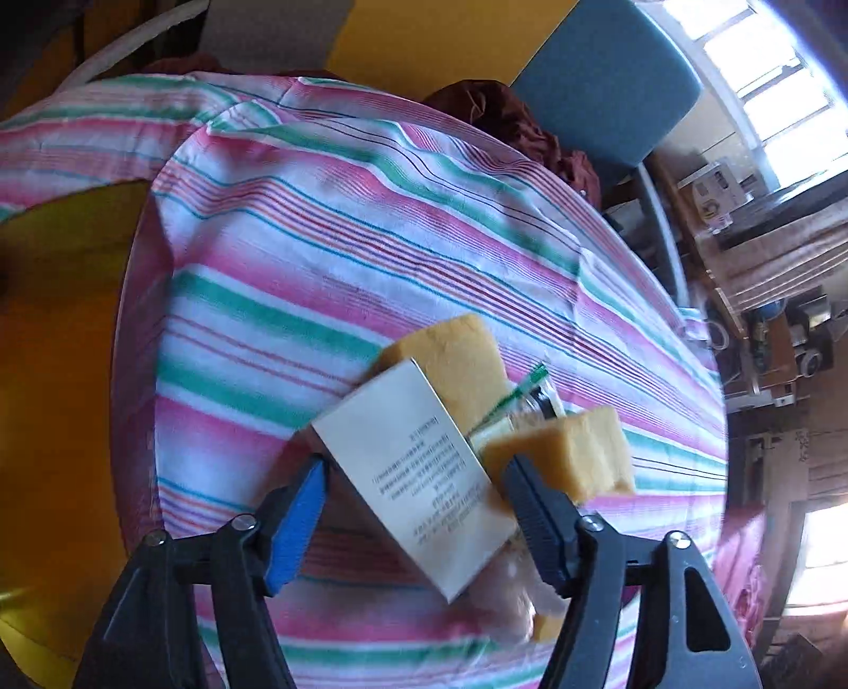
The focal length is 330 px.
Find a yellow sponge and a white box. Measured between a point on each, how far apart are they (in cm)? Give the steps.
Yellow sponge: pixel (457, 355), depth ≈ 16.5 cm
White box: pixel (392, 439), depth ≈ 12.2 cm
Offset in the image plane ≈ 4.5 cm
Depth offset = 16.5 − 12.2 = 4.3 cm
Straight-line distance = √(offset in the image plane² + depth offset²) = √(4.5² + 4.3²) = 6.2 cm
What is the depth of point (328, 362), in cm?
16.8
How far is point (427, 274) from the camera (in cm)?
20.6
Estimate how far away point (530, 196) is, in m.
0.26
